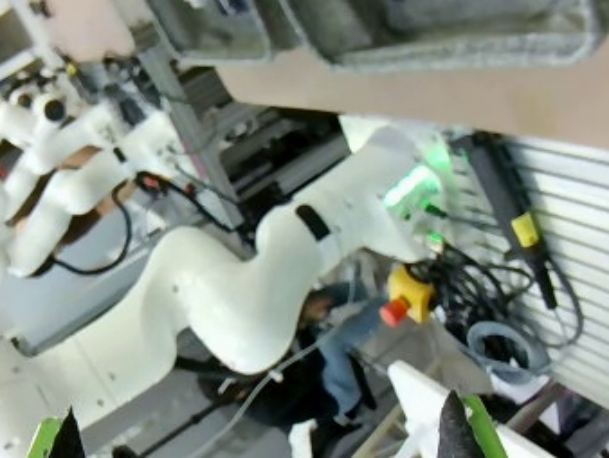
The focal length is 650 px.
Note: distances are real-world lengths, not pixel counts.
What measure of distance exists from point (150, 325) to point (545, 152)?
51.7 centimetres

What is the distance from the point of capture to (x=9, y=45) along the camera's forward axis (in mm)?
5608

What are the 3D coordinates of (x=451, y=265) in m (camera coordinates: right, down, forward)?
(0.226, 0.055, 0.995)

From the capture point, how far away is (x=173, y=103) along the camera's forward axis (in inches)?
72.08

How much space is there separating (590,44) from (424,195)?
1.924ft

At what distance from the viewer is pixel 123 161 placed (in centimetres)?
189.4

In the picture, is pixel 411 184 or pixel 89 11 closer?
pixel 411 184

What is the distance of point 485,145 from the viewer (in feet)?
2.511

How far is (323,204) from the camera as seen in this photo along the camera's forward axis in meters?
0.882

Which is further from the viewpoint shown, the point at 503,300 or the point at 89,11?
the point at 89,11

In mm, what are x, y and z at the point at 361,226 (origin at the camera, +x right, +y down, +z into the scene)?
(78, -4, 902)

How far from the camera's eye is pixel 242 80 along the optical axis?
0.925 m

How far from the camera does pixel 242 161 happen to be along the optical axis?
7.235 feet

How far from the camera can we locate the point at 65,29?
2201mm

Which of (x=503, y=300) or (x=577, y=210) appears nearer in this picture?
(x=577, y=210)

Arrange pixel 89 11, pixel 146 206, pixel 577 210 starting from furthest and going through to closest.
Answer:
pixel 146 206 > pixel 89 11 > pixel 577 210

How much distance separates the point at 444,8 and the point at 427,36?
0.030 meters

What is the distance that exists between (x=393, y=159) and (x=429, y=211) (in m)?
0.088

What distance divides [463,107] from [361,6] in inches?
4.83

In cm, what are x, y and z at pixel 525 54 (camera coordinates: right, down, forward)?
(12.9, -10.0, 36.1)

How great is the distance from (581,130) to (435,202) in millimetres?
453

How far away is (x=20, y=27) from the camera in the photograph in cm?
561.3

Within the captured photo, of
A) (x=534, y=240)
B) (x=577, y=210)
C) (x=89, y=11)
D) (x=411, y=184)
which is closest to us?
(x=577, y=210)
